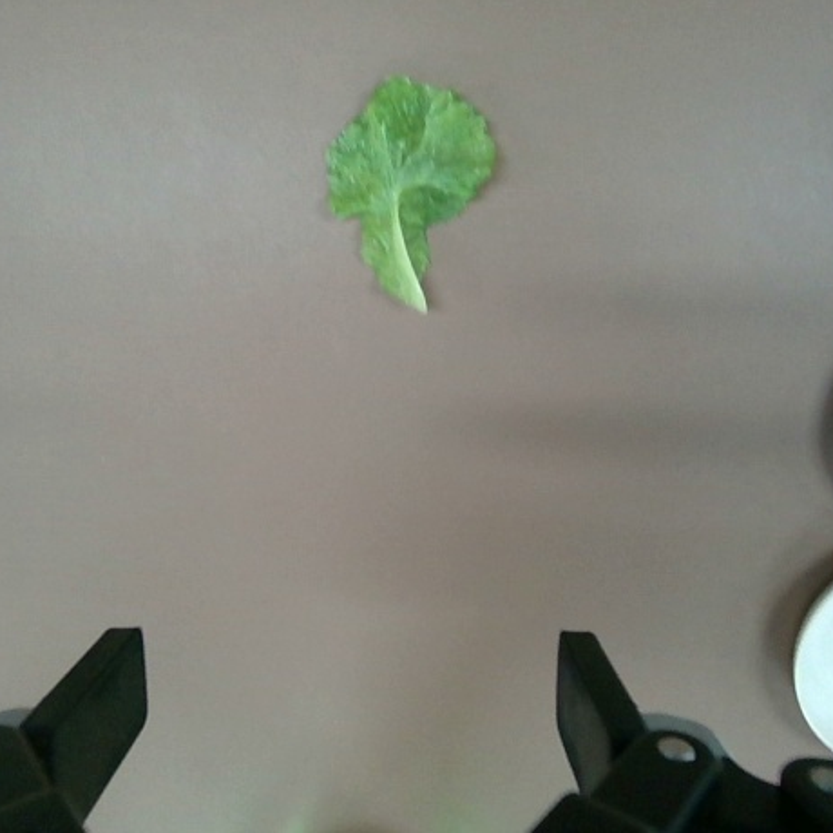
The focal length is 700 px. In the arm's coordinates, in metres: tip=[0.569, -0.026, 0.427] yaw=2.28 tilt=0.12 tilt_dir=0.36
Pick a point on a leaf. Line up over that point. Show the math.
Leaf: at (411, 162)
Where the gripper would land: (404, 375)
Error right in the picture ≈ 0.010 m
Error up in the picture ≈ 0.167 m
Picture right, in the arm's axes = (cos(yaw), sin(yaw)) = (cos(2.28), sin(2.28)) = (-0.651, 0.759)
Picture up, in the arm's axes = (-sin(yaw), cos(yaw)) = (-0.759, -0.651)
Move = error right * picture right + error up * picture up = 0.010 * (-0.651, 0.759) + 0.167 * (-0.759, -0.651) = (-0.133, -0.101) m
Goal = tip + move = (0.569, -0.026) + (-0.133, -0.101) = (0.436, -0.127) m
Distance to move = sqrt((-0.133)^2 + (-0.101)^2) = 0.167 m
Lined up before the move (within 0.02 m)? 0.167 >= 0.02, so no
